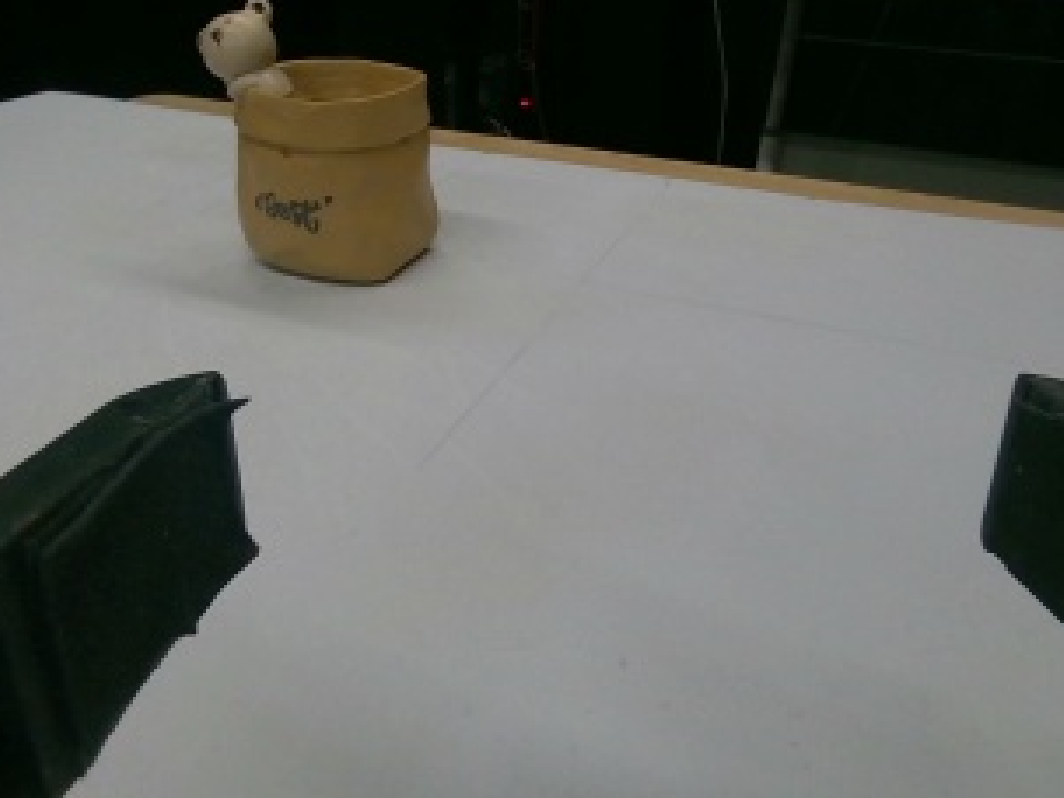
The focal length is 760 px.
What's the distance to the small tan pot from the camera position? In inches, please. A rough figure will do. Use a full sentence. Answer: In this image, the depth of the small tan pot is roughly 12 in.
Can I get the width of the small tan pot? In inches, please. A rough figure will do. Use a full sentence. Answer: Edge to edge, the small tan pot spans 3 in.
